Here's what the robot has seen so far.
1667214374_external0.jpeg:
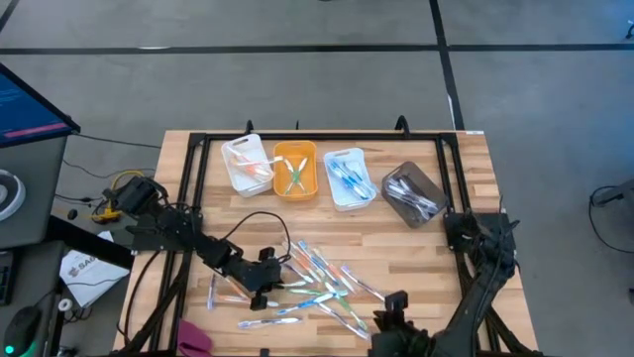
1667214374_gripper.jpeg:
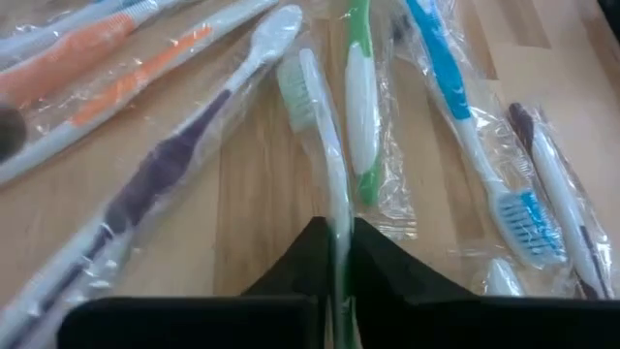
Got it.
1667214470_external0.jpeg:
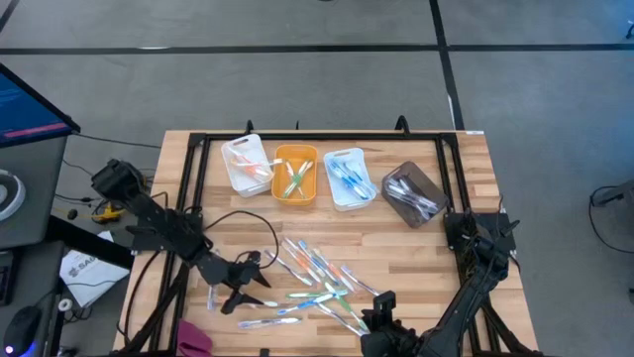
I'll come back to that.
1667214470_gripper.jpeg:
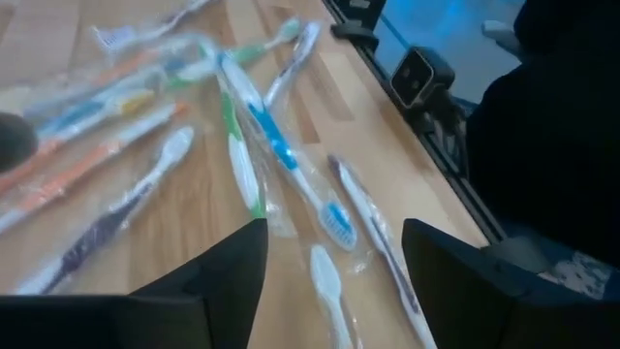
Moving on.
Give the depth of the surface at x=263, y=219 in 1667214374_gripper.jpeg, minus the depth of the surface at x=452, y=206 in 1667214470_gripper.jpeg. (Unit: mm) -138 mm
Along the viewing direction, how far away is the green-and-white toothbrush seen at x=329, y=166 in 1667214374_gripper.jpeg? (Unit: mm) ~110 mm
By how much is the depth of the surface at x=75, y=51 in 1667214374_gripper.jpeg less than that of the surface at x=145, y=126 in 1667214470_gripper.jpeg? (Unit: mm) 94 mm
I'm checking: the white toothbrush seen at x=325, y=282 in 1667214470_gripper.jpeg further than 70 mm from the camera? Yes
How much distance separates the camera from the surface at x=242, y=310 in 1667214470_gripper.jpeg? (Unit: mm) ~77 mm
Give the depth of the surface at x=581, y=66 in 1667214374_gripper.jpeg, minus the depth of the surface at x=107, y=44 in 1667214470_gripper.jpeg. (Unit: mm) -85 mm
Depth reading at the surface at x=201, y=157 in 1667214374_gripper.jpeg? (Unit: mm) ~106 mm
